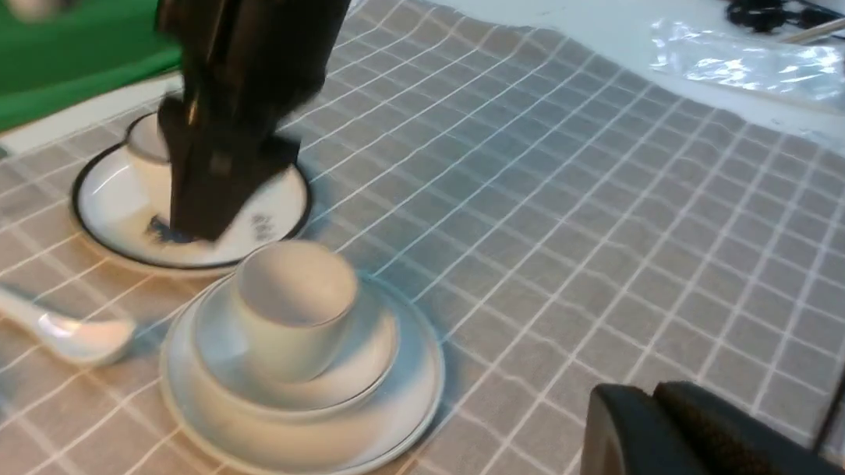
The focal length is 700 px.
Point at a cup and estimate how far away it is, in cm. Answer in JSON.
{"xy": [294, 277], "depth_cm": 43.5}
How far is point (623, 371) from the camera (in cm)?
50.9
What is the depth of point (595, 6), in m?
1.03
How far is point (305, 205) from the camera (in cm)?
58.1
